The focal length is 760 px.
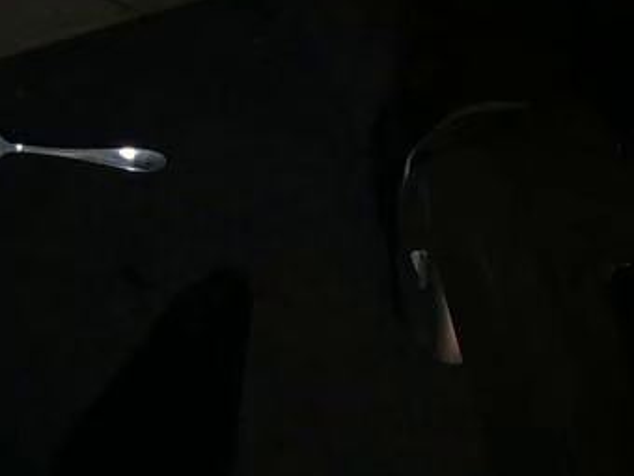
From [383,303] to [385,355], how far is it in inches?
1.71

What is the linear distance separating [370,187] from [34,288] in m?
0.27

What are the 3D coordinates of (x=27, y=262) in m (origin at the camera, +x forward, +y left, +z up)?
(0.604, 0.220, -0.017)

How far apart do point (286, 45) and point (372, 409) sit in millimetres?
300

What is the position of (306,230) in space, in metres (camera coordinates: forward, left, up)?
(0.603, 0.008, 0.006)

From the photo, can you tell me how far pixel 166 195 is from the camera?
59.4 cm

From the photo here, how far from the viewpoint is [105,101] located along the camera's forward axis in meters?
0.58

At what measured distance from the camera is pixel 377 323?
24.48 inches

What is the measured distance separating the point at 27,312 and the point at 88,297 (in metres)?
0.05

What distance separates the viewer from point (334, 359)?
2.059 feet

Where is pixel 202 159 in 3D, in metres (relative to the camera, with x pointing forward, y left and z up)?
(0.588, 0.087, 0.060)

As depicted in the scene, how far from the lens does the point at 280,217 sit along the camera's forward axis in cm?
60.0

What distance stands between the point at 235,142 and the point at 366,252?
134mm

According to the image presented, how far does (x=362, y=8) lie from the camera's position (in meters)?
0.56

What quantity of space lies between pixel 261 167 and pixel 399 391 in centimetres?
21.5

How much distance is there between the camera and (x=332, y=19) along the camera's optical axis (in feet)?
1.86

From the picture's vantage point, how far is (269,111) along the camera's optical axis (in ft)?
1.91

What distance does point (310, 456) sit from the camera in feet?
2.12
